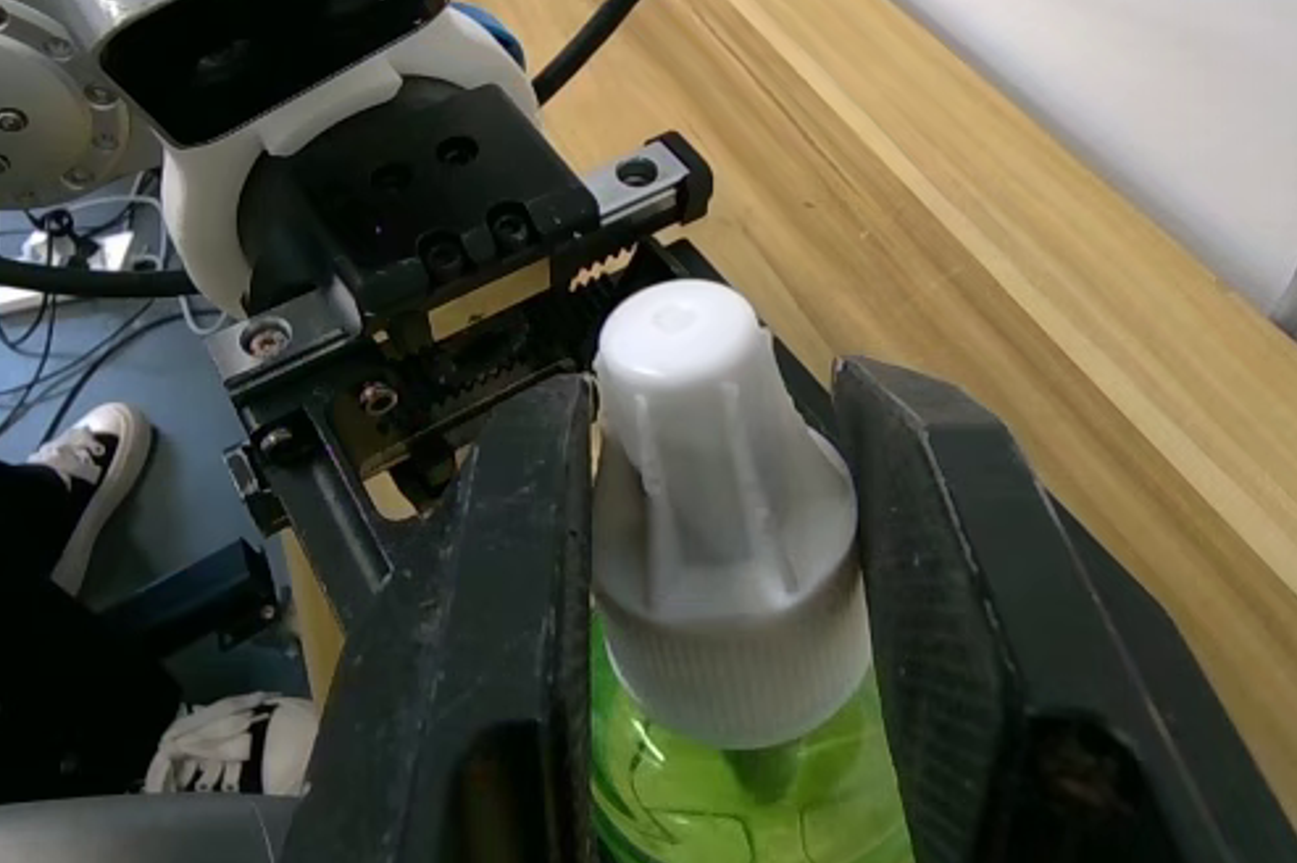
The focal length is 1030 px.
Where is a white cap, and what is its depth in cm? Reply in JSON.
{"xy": [724, 509], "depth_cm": 8.6}
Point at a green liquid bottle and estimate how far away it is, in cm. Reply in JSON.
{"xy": [748, 811], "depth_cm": 10.4}
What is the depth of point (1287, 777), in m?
0.218
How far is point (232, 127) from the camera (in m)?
0.109
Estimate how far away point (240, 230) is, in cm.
16.2
